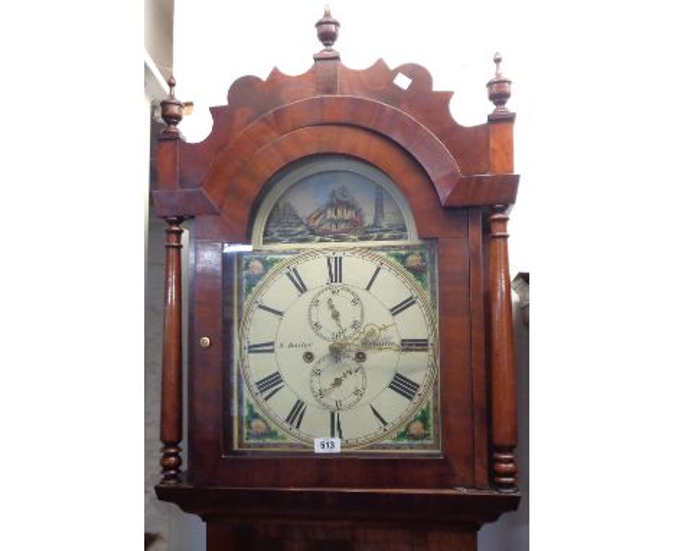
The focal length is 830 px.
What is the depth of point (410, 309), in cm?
132.5
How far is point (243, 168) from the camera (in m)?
1.344
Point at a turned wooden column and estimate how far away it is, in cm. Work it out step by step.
Pixel: (502, 358)
Endpoints: (499, 205), (505, 491)
Span in the image = √((505 − 499)² + (491 − 205)²) = 286 px
Physical span ≈ 44.0 cm
Distance = focal length × physical span ÷ span in the image = 830 × 44.0 ÷ 286 = 127.7 cm
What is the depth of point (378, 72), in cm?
133.2
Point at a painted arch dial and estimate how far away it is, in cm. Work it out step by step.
Pixel: (338, 346)
Endpoints: (244, 315), (434, 378)
Span in the image = √((434 − 244)² + (378 − 315)²) = 200 px
Physical span ≈ 32.2 cm
Distance = focal length × physical span ÷ span in the image = 830 × 32.2 ÷ 200 = 133.6 cm
